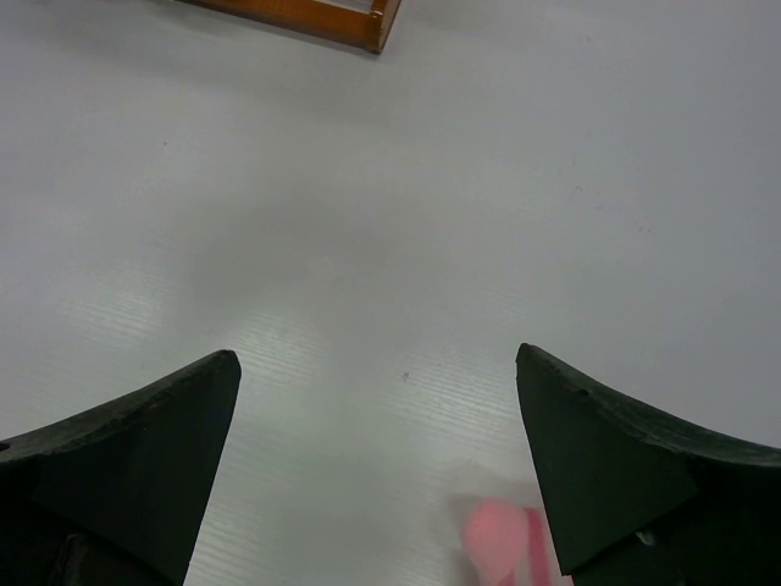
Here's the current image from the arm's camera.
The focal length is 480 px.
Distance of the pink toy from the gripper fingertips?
I estimate 0.167 metres.
